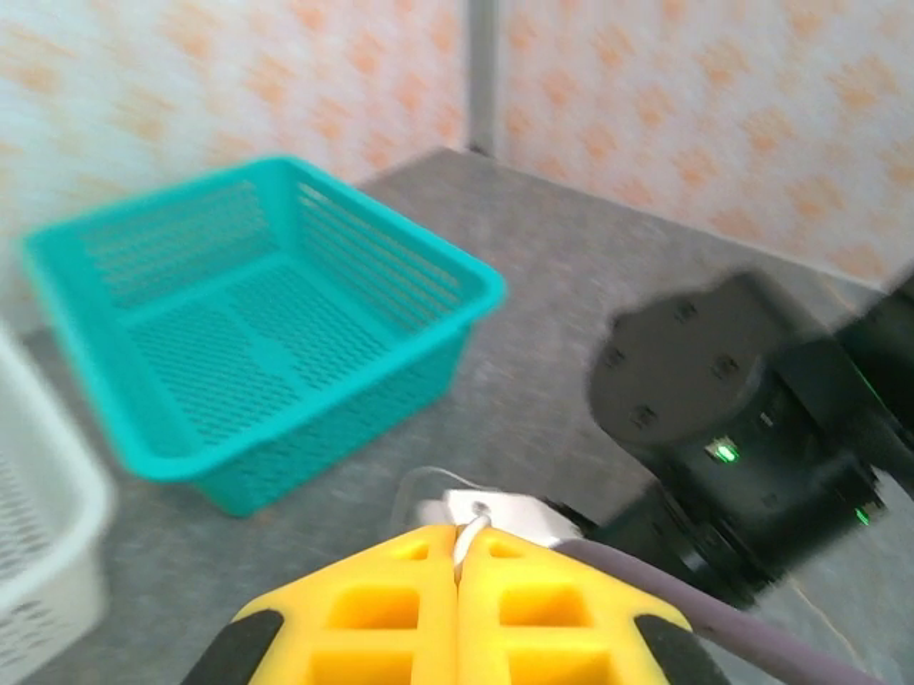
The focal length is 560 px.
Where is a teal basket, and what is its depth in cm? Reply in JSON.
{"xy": [252, 317], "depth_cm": 54.0}
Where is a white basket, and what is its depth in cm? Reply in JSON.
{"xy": [39, 434], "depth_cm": 31.2}
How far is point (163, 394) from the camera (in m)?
0.46
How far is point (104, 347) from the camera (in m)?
0.41
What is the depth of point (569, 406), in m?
0.45
